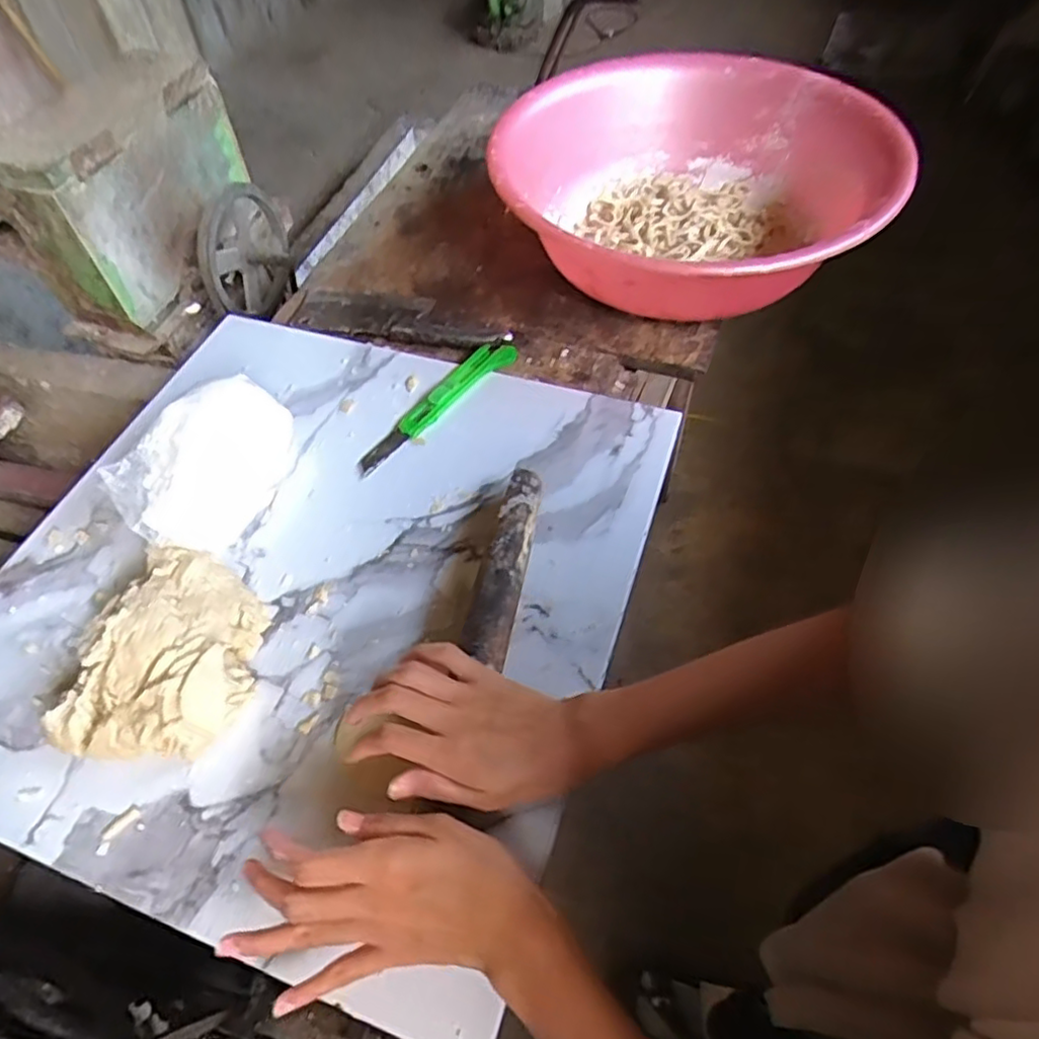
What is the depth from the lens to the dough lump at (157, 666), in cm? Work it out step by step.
Edges: (218, 559), (77, 756)
Actual size across the line of sight ≈ 17.2 cm
Size in the image = √((218 - 77)² + (756 - 559)²) = 242 px
Focal length ≈ 650 px
Depth = focal length · actual size / size in the image = 650 · 17.2 / 242 = 46.2 cm
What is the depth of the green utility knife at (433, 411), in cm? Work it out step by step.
Edges: (358, 465), (514, 344)
Actual size across the line of sight ≈ 18.6 cm
Size in the image = √((514 - 358)² + (465 - 344)²) = 197 px
Depth = focal length · actual size / size in the image = 650 · 18.6 / 197 = 61.4 cm
